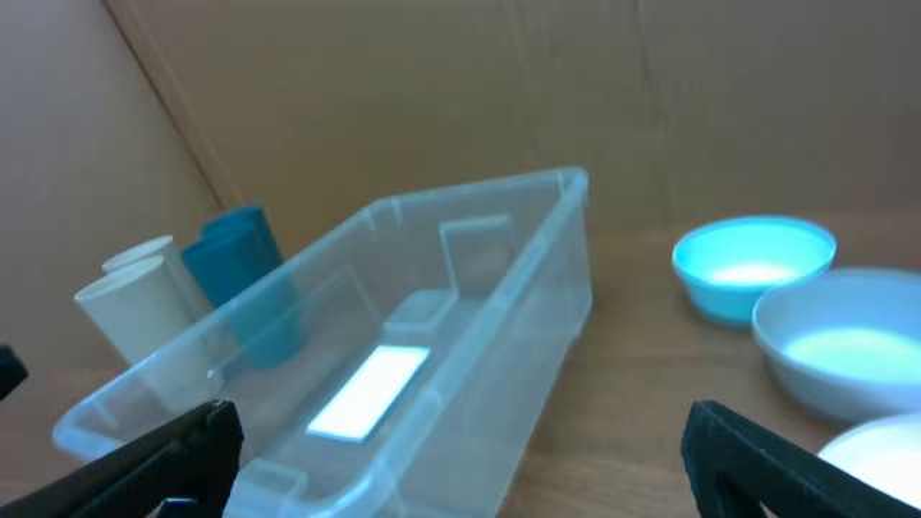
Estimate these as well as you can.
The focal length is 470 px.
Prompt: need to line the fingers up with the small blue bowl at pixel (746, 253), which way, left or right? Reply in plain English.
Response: Relative to my fingers, the small blue bowl at pixel (746, 253) is on my right.

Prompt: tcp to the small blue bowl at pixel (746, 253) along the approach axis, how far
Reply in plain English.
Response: Looking down the gripper's axis, the fingertips are behind the small blue bowl at pixel (746, 253) by 33.6 centimetres.

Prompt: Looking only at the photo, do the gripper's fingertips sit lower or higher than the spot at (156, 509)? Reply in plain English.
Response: The gripper's fingertips are higher in the photo.

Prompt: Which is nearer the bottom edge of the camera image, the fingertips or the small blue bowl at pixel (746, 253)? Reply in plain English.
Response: The fingertips are closer to the bottom edge than the small blue bowl at pixel (746, 253).

